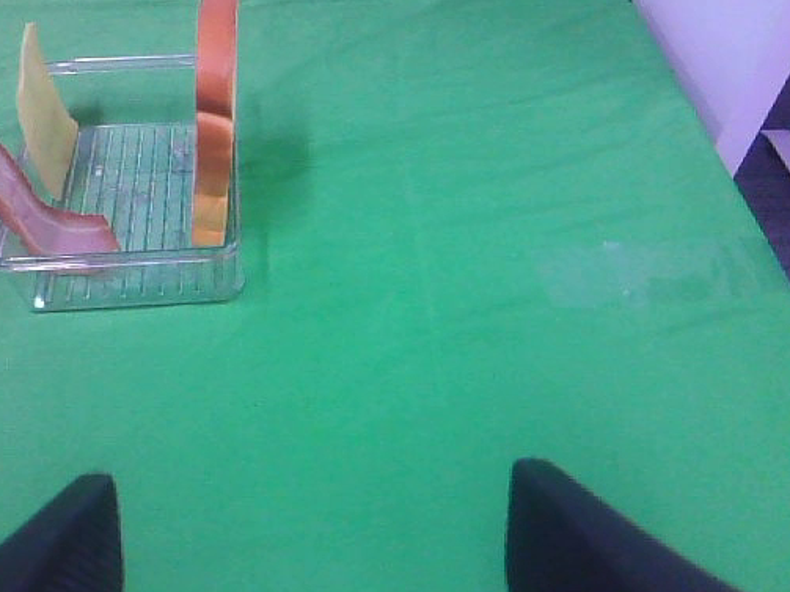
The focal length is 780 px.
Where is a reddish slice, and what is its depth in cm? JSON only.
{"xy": [219, 7], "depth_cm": 42.0}
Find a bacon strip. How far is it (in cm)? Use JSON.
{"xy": [51, 231], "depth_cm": 46.2}
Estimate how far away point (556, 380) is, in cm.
42.2
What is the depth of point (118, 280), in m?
0.452
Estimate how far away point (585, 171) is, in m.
0.528
